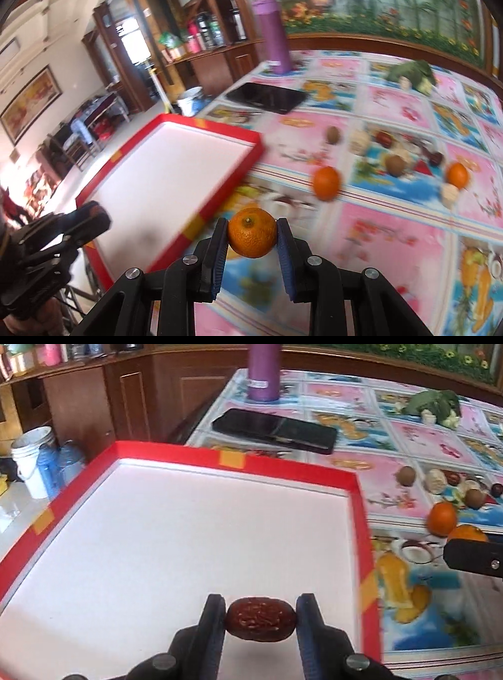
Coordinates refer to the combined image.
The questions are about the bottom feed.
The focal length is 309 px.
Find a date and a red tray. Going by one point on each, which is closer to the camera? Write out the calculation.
Date: pixel (261, 620), depth ≈ 11.4 cm
Red tray: pixel (357, 499), depth ≈ 27.1 cm
Depths: 11.4 < 27.1
Answer: date
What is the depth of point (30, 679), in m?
0.137
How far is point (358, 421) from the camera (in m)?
0.489
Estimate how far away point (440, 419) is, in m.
0.511
